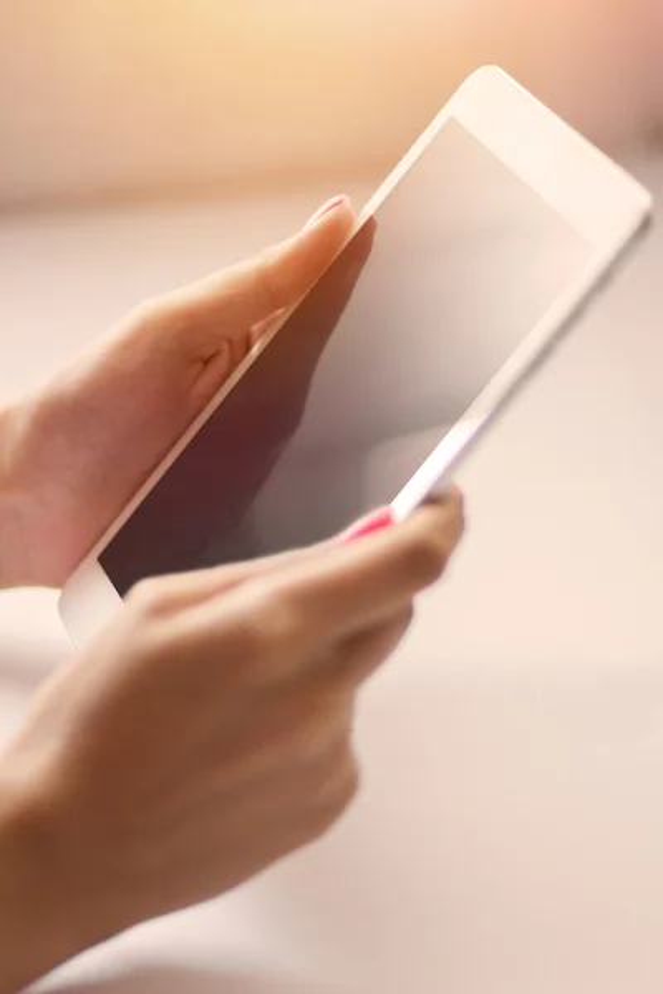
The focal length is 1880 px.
Judging by eye, the spot at pixel (100, 721) is 38.8 cm from the camera.
Judging by eye, the white tablet at (388, 347) is 46.2 cm from the camera.
From where the picture was taken, the spot at pixel (514, 468) is about 54.4 cm away.
The distance between the camera and the spot at pixel (561, 615) comes out to 49.5 cm.
Looking through the camera, the spot at pixel (365, 294) is about 47.4 cm away.
